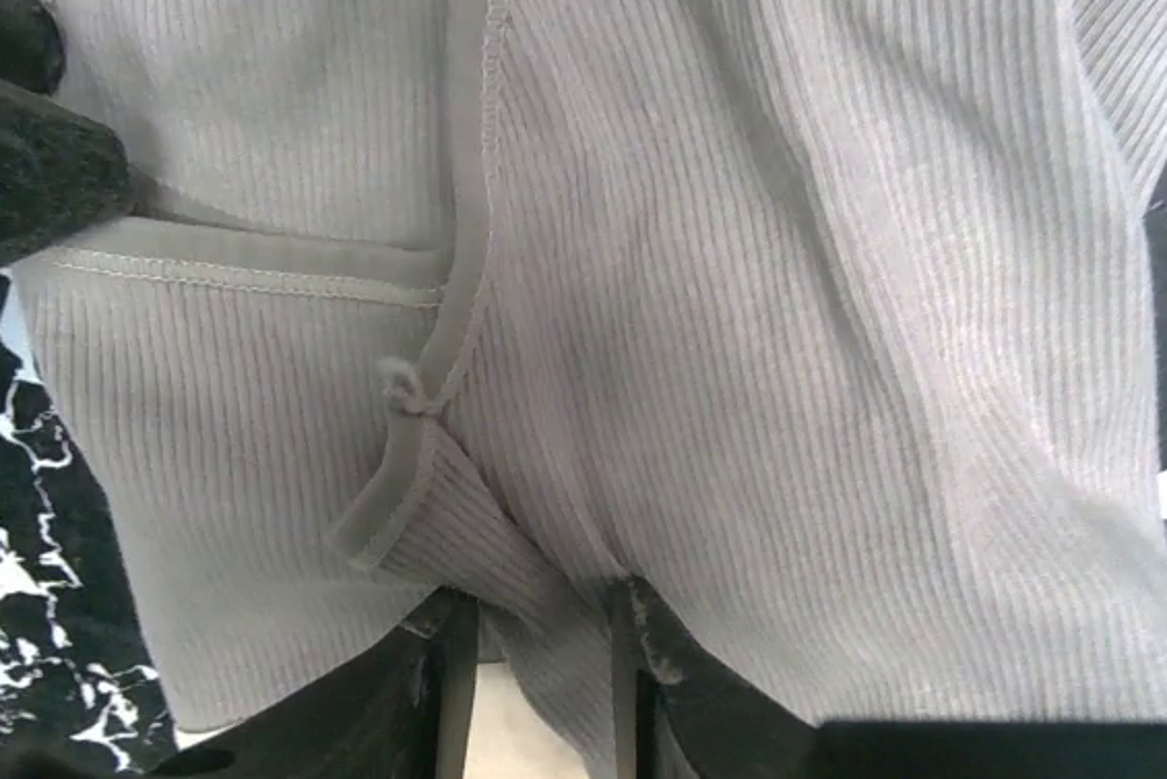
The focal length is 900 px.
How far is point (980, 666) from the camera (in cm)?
12.8
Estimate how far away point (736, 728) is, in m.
0.083
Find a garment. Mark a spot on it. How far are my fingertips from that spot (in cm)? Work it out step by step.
Where the fingertips would meet: pixel (538, 599), depth ≈ 14.9 cm
Garment: pixel (618, 282), depth ≈ 12.3 cm
Forward = object depth − fingertip depth = 12.3 − 14.9 = -2.6 cm
Right of the fingertips ≈ 1.2 cm
Down from the fingertips ≈ -4.6 cm
Distance = √(forward² + right² + down²) = √((-2.6)² + 1.2² + (-4.6)²) = 5.4 cm
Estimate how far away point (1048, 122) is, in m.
0.101
